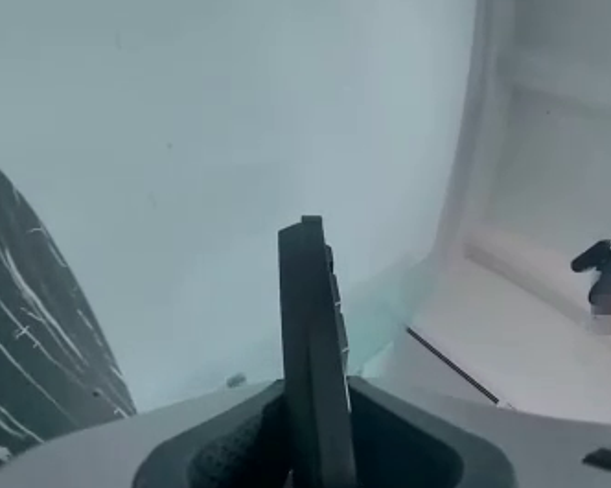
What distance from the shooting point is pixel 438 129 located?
1.31 metres

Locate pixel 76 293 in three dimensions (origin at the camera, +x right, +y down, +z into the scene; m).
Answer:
(-0.592, 0.126, 0.605)

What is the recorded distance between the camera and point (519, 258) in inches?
83.81

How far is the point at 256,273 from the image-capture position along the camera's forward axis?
1.03 metres

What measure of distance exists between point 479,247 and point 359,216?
1808 millimetres

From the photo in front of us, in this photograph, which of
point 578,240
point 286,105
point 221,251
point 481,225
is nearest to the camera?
point 286,105

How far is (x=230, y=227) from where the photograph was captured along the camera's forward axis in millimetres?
876

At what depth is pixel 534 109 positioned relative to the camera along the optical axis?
1623 mm

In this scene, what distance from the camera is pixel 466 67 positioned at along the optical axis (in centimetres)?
121.3

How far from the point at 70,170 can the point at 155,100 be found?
259mm

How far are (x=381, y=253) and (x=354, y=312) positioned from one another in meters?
0.39

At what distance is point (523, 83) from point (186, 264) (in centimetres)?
247.8

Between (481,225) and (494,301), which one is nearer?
(494,301)

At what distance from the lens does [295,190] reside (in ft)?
3.15

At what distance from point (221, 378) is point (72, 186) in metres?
0.98

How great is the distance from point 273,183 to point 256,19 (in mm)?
483

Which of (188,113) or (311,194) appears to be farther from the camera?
(311,194)

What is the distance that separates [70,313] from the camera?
528mm

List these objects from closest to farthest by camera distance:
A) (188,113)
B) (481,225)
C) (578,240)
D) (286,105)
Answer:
(188,113), (286,105), (578,240), (481,225)

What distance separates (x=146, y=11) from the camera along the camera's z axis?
47.5 centimetres

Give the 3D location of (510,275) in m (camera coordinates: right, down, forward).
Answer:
(1.841, 0.280, 2.143)

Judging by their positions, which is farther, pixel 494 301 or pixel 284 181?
pixel 494 301

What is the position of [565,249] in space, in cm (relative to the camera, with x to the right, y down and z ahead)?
(211.1, 4.0, 175.0)
